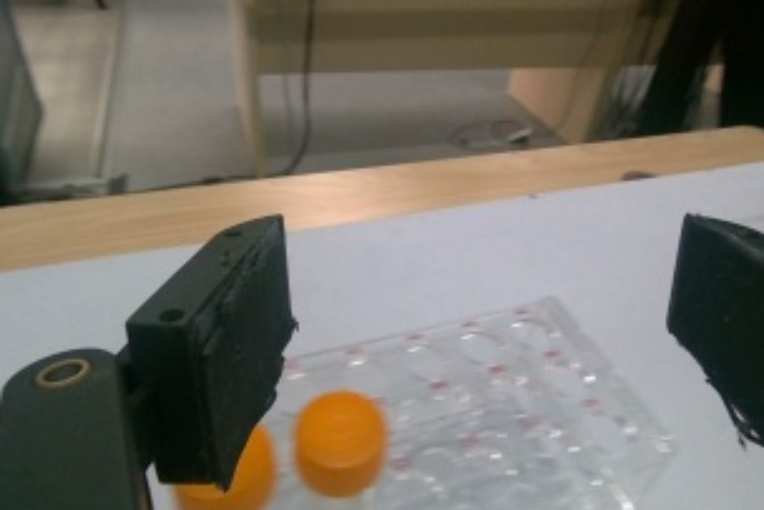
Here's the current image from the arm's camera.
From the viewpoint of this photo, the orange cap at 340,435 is 0.118 metres away.
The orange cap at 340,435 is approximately 0.019 metres in width.
